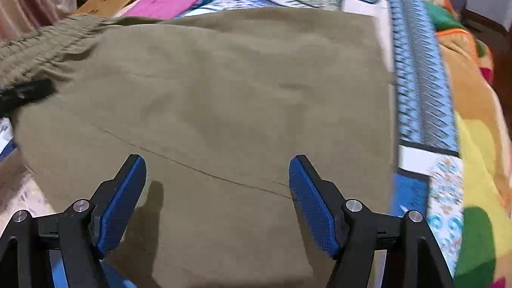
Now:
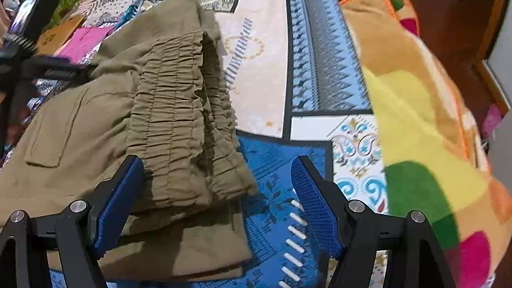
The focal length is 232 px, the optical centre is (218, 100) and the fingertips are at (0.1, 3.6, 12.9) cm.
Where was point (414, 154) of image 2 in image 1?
[481, 201]
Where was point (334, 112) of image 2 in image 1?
[435, 149]
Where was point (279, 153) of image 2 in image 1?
[391, 180]
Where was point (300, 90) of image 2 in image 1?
[406, 118]
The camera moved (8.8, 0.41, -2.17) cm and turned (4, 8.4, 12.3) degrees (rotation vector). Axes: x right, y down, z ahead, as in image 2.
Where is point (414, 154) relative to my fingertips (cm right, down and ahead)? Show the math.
Same point in image 1: (481, 201)
Lens distortion: too large to triangulate
Depth by eye ≈ 14.8 cm
Right of the camera ≈ 17.4 cm
Down from the camera ≈ 4.8 cm
Offset = (right, down, depth) - fingertips = (17.4, 4.8, 14.8) - (0.1, 3.6, 12.9) = (17.3, 1.2, 1.9) cm
Between the fingers? no
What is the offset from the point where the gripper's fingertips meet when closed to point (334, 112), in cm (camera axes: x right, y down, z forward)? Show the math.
Same point in image 1: (435, 149)
Lens distortion: too large to triangulate
Depth by eye ≈ 20.4 cm
Right of the camera ≈ 11.2 cm
Down from the camera ≈ 1.1 cm
Offset = (right, down, depth) - fingertips = (11.2, 1.1, 20.4) - (0.1, 3.6, 12.9) = (11.1, -2.5, 7.5) cm
Between the fingers? no
